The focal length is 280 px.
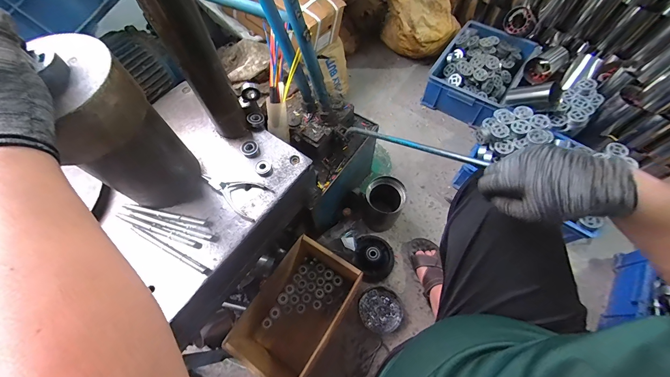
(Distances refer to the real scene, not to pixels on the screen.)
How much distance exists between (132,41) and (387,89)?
949mm

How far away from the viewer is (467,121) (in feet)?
3.758

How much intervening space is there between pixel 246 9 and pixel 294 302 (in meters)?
0.752

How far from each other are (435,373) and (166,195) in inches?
19.25

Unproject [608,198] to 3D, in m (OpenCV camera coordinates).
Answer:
(0.288, 0.011, 0.299)

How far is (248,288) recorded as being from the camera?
2.703 feet

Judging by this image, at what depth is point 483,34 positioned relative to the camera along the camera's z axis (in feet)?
3.875

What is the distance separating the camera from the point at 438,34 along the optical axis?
1207 millimetres

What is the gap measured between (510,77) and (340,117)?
0.830m

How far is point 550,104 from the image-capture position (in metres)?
0.927

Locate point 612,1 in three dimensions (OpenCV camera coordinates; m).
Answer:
(0.999, -0.672, 1.023)

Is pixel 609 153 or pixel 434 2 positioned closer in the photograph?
pixel 609 153

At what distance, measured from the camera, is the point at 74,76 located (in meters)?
0.322

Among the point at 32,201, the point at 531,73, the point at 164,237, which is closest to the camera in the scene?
the point at 32,201

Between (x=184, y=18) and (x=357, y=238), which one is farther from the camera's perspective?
(x=357, y=238)

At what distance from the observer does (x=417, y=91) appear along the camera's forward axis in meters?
1.283

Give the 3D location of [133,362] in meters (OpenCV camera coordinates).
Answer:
(-0.123, 0.106, 0.173)

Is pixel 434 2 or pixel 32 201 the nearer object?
pixel 32 201

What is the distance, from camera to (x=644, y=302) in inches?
28.75

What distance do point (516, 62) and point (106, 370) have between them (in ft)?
4.723

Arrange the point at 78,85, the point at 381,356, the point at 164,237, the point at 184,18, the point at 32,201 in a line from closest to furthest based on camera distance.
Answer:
the point at 32,201 → the point at 78,85 → the point at 184,18 → the point at 164,237 → the point at 381,356

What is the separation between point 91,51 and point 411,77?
1.217 metres

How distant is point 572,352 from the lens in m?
0.269
